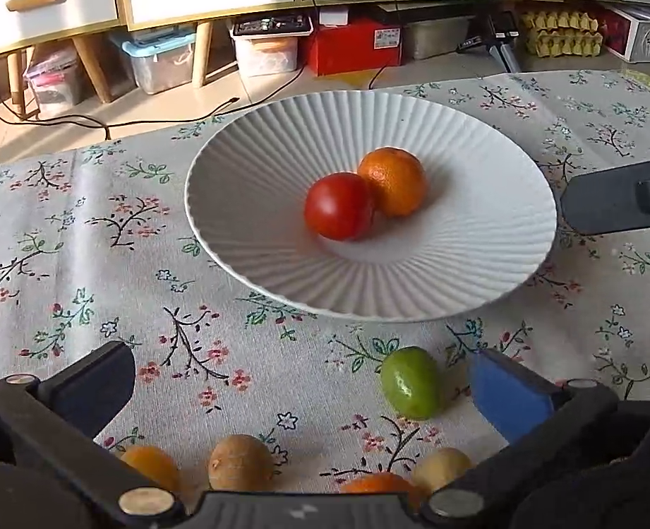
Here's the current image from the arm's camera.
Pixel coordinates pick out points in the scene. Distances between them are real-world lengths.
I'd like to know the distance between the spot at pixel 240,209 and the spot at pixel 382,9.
40.2 inches
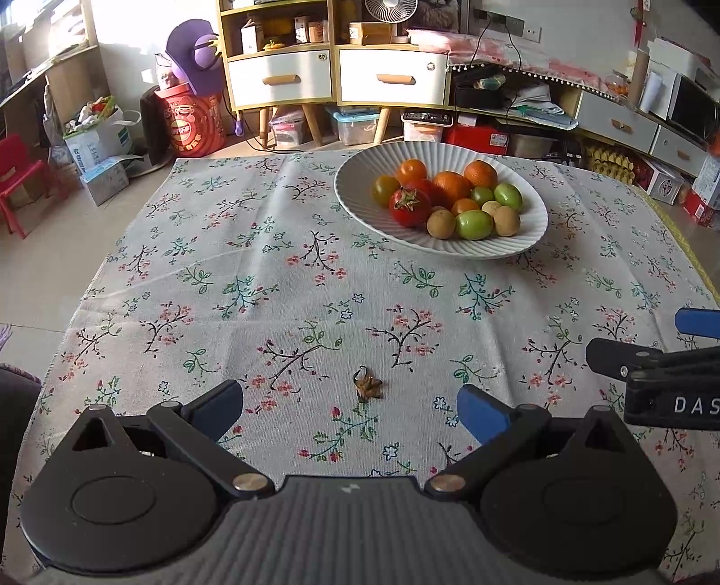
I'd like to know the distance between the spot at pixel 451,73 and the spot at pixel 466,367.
42.3 inches
